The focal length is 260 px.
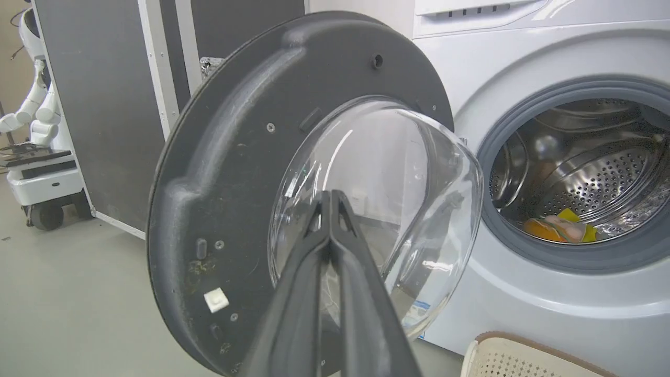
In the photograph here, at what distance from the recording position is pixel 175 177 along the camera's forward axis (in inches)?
7.59

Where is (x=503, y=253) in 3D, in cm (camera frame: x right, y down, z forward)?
(34.5, 14.5, 51.3)

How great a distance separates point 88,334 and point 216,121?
997mm

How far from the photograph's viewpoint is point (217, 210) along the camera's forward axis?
202 millimetres

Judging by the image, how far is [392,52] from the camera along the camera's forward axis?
0.29 metres

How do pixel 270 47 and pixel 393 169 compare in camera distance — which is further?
pixel 393 169

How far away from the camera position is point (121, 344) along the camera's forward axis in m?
0.70

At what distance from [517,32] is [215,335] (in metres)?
0.57

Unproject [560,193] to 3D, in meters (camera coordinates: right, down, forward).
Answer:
(0.664, 0.031, 0.726)

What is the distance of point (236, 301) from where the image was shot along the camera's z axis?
0.727 feet

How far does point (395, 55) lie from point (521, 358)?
645 mm

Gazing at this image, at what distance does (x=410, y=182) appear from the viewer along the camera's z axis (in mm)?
295

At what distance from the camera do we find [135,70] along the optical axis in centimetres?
64.5

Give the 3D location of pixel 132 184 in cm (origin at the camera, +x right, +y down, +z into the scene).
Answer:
(-70.1, 0.4, 87.0)

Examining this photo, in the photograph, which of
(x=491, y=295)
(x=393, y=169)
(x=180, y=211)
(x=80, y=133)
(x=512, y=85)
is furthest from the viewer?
(x=80, y=133)

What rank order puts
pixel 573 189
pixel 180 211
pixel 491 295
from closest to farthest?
1. pixel 180 211
2. pixel 491 295
3. pixel 573 189

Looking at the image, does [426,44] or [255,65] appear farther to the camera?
[426,44]

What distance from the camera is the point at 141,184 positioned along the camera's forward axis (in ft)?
2.74

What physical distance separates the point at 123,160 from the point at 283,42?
3.026ft

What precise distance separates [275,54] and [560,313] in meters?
0.65

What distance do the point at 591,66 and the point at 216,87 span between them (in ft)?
1.68

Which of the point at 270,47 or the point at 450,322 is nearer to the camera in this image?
the point at 270,47

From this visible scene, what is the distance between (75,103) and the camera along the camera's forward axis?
3.061ft
